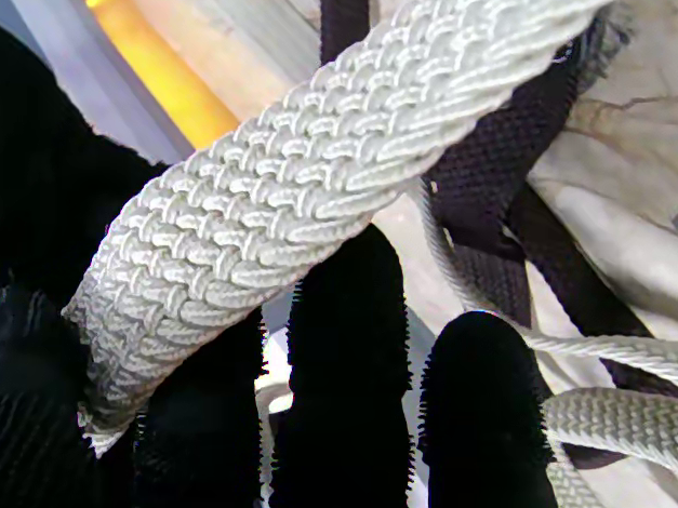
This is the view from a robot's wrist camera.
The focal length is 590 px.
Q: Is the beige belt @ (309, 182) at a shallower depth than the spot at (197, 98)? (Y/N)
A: Y
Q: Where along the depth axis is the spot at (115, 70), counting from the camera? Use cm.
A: That's 77.8 cm.
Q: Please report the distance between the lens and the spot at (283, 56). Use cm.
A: Somewhere near 38.6 cm.
